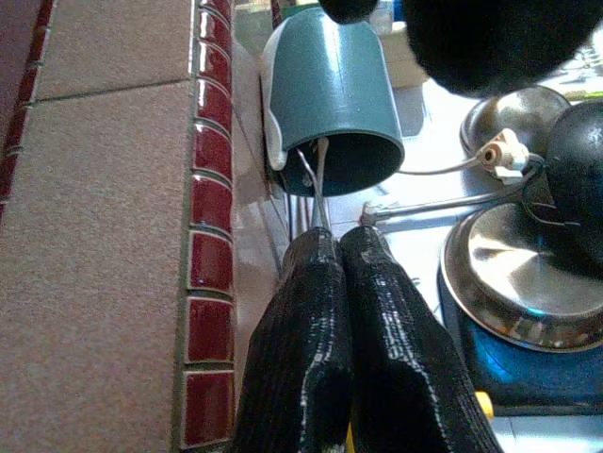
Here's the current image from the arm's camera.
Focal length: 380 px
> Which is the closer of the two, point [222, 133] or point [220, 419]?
It's point [220, 419].
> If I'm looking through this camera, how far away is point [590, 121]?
55.4 cm from the camera.
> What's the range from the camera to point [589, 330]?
Roughly 54.6 cm.
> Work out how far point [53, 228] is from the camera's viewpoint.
13.5 cm or so.
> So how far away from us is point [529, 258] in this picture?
Maybe 59.8 cm.
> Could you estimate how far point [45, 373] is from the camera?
11.5 cm, roughly.
